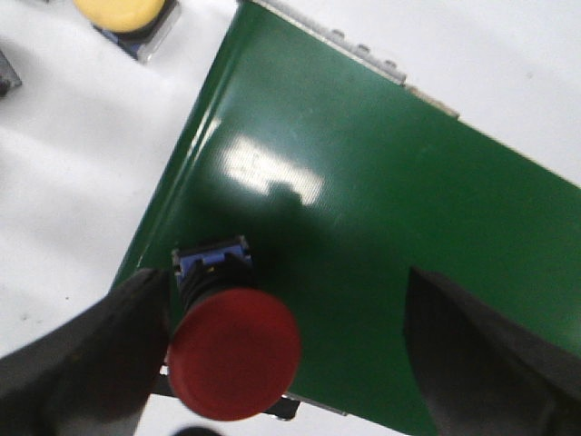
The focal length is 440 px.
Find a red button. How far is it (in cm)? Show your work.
Pixel: (234, 349)
Edges: (204, 415), (265, 293)
Size in pixels = sqrt((265 - 204)**2 + (415 - 293)**2) = 136 px
Real size ~ 3.5 cm
Distance from the camera = focal length * real size / size in pixels = 440 * 3.5 / 136 = 11.3 cm
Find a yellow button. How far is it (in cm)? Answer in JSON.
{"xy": [115, 15], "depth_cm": 17.9}
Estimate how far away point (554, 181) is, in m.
0.223
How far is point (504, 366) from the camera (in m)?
0.076
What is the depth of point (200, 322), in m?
0.118
